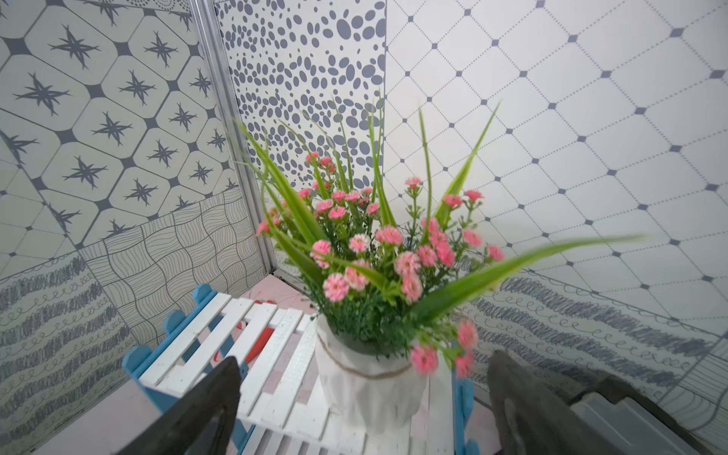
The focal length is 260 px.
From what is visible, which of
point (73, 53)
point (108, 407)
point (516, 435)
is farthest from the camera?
point (108, 407)

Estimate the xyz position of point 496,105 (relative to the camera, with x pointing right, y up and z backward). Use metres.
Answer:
(0.159, 0.128, -0.298)

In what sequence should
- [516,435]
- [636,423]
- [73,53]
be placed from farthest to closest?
[73,53]
[636,423]
[516,435]

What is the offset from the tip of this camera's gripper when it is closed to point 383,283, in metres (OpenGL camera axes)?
(0.009, 0.026, -0.017)

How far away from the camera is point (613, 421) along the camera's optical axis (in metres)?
0.270

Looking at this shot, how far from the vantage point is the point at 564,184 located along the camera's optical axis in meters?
0.290

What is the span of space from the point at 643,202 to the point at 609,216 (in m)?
0.028

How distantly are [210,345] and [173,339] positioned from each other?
39 mm

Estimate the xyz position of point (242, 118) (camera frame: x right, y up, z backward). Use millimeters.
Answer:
(-274, 224, -589)

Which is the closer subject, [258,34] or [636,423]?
[636,423]

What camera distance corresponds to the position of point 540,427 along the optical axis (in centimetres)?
6.6

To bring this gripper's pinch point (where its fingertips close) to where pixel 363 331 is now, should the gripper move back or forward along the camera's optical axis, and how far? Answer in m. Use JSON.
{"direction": "forward", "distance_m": 0.046}

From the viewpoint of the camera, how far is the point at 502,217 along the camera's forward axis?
34.4 cm

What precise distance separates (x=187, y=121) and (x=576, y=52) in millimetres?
636

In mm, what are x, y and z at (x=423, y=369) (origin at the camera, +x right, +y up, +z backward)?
(23, -50, -94)

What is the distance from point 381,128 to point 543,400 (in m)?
0.375

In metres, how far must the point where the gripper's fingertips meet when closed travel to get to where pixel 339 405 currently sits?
0.108

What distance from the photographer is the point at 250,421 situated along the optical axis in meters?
0.202

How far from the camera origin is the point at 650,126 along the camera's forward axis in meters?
0.235

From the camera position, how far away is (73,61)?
380 millimetres

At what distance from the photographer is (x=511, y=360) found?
8.6 cm

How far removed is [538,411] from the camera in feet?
0.222

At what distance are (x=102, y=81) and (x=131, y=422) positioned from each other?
1.780 feet

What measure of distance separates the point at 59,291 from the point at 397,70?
2.124ft

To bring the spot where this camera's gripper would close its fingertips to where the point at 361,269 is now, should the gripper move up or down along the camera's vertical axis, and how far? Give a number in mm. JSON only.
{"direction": "up", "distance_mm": 32}

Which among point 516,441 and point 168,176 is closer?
point 516,441

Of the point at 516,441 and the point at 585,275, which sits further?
the point at 585,275
